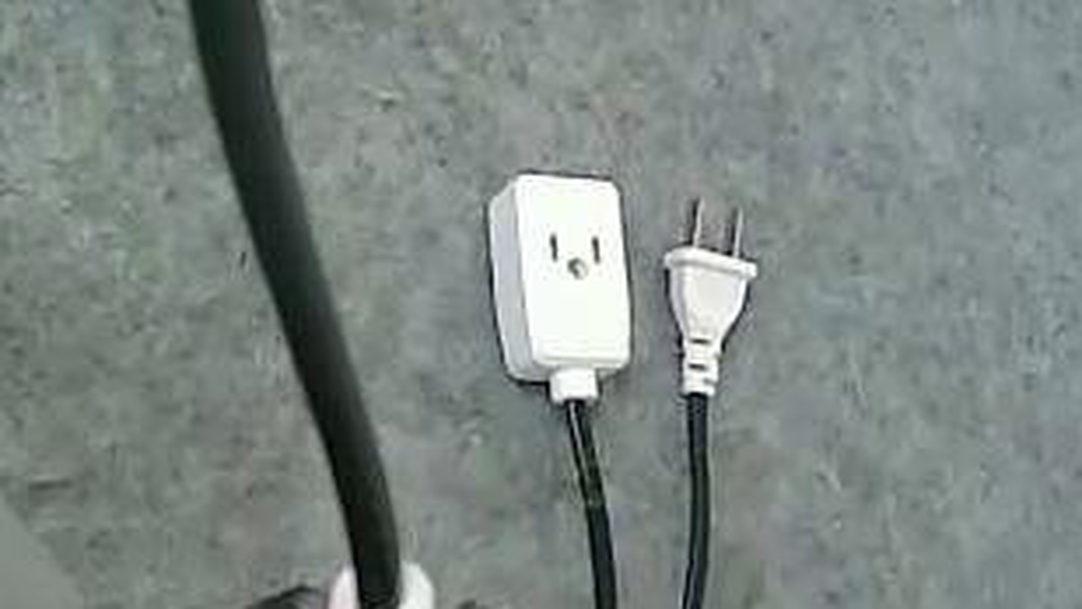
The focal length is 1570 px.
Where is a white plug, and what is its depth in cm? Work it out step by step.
Position in the image: (558, 225)
Endpoints: (551, 177), (571, 397)
Size in the image = sqrt((571 - 551)**2 + (397 - 177)**2) = 221 px
True size ~ 5.6 cm
Depth = focal length * true size / size in the image = 1570 * 5.6 / 221 = 39.8 cm
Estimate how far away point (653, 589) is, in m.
0.403
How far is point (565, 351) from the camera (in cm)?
38.6
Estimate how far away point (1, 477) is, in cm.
33.9
